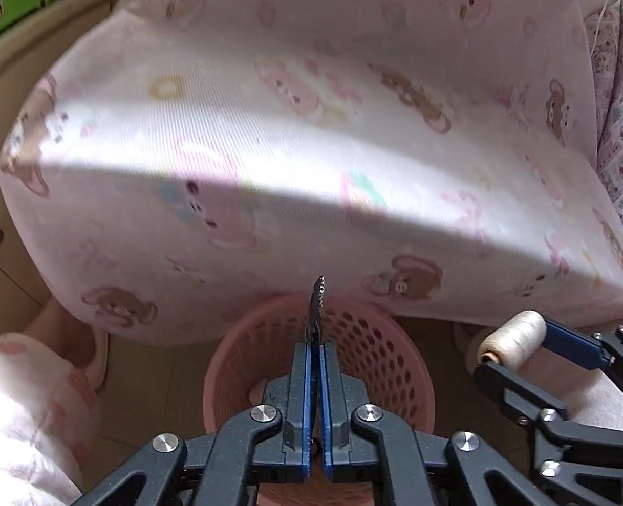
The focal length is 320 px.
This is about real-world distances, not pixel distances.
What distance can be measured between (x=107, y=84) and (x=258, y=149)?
12.1 centimetres

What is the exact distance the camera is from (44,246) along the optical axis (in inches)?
6.38

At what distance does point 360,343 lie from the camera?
0.391 meters

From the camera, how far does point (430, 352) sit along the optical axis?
0.568 metres

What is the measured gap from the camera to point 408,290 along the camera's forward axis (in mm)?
205

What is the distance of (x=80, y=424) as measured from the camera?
0.693ft

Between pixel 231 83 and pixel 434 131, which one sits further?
pixel 434 131

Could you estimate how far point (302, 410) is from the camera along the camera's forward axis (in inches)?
3.13

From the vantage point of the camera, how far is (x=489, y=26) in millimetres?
210

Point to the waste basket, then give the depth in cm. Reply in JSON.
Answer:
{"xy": [379, 353], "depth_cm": 37.2}

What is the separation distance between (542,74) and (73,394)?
627 mm

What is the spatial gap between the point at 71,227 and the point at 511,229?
26.2 cm

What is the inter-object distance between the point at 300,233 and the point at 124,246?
0.114m

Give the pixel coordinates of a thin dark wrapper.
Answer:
(315,310)

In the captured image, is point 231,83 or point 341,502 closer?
point 231,83

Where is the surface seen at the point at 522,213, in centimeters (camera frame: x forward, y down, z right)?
(16.9, -2.7, 13.7)

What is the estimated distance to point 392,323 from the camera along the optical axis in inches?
13.39

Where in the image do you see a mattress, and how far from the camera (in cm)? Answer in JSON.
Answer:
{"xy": [313, 132], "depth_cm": 15.7}

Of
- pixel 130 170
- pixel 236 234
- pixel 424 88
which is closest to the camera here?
pixel 130 170

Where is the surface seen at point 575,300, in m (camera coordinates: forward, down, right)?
(0.182, 0.034, 0.209)
